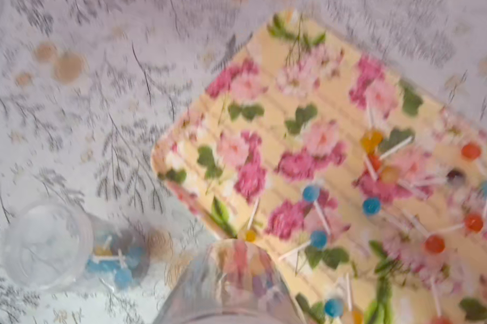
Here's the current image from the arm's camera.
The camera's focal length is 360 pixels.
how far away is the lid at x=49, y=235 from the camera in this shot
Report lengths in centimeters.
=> Roughly 22.9 centimeters from the viewpoint.
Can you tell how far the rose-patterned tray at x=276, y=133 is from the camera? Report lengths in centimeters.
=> I'd estimate 34.7 centimeters.
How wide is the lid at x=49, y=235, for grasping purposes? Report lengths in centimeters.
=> 5.9 centimeters wide.
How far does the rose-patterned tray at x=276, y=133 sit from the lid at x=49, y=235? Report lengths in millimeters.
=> ~215 millimeters
